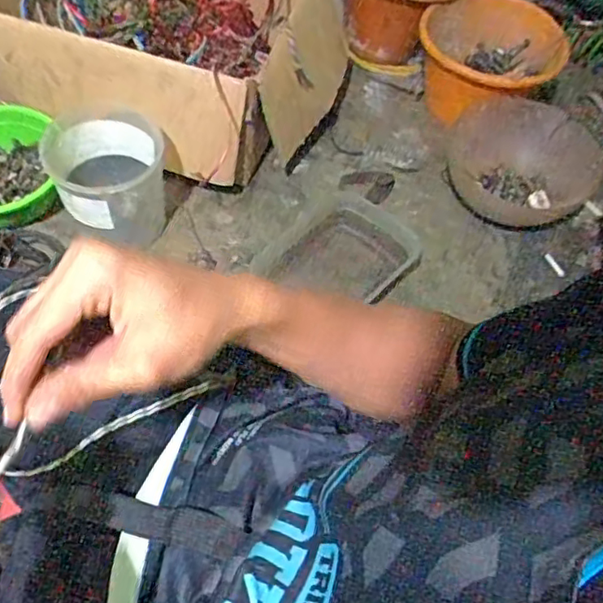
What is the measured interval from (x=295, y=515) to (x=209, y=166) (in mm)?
686

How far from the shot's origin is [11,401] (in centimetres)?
26.5

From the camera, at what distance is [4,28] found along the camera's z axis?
897 millimetres

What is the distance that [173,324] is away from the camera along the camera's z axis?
0.928 ft

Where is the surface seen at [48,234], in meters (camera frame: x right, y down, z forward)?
(-0.411, -0.109, 0.954)

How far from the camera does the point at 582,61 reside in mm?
1228

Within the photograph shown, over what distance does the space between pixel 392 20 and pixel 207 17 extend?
0.34m

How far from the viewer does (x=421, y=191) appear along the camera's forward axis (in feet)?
3.43

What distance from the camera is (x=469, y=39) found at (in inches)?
46.38

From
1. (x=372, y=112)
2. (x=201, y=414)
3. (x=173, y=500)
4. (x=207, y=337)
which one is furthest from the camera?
(x=372, y=112)

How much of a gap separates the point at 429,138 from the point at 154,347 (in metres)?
0.93

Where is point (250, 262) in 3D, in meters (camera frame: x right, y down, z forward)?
(-0.085, -0.064, 0.990)

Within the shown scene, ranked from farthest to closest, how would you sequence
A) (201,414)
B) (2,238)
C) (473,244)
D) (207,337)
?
(473,244) > (2,238) > (201,414) > (207,337)

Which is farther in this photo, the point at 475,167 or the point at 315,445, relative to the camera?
the point at 475,167

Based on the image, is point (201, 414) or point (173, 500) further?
point (201, 414)

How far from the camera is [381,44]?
1.18 meters

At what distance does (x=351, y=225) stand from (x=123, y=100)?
40.8cm

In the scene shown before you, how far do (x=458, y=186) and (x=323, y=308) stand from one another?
29.89 inches

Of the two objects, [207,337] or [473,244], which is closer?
[207,337]

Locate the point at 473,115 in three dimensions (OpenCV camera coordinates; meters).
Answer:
(0.308, -0.332, 1.087)

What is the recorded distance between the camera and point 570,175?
1124mm

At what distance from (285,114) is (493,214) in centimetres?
38.9

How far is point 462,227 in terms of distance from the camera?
1023 mm
